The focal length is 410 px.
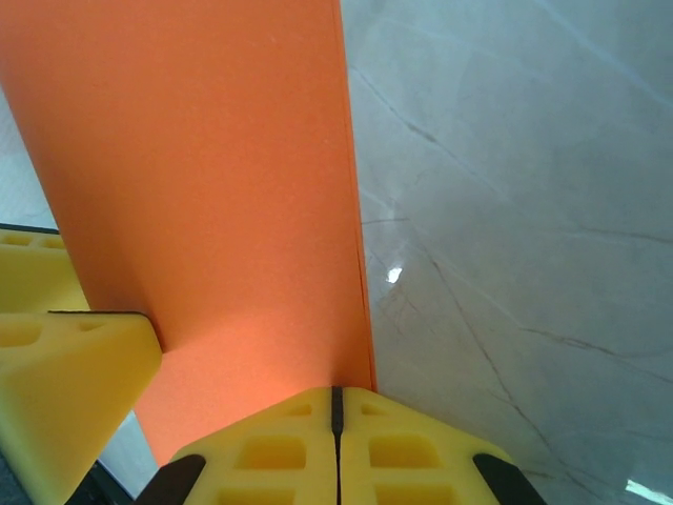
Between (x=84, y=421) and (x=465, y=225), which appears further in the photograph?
(x=84, y=421)

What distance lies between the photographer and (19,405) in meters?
0.07

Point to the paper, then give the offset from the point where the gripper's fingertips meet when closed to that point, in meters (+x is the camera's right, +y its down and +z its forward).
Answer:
(237, 200), offset (-0.020, -0.046, -0.011)

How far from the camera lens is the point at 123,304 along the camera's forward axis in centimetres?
11.3

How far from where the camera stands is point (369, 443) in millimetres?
68

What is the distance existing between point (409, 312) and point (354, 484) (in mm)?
29

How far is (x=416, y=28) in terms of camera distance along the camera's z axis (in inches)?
2.09

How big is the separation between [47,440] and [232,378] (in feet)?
0.13

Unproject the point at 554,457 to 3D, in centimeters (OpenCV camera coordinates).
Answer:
(3.6, 3.3, 6.7)

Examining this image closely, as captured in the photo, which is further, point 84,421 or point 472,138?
point 84,421

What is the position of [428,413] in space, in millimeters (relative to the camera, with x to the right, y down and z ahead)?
(19, 32, 81)

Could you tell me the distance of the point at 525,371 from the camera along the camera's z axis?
64mm

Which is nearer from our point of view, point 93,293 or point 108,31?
point 108,31

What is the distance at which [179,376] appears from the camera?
0.12 m

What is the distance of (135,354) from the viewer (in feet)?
0.33

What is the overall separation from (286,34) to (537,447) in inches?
3.06

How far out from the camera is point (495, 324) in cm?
6.4
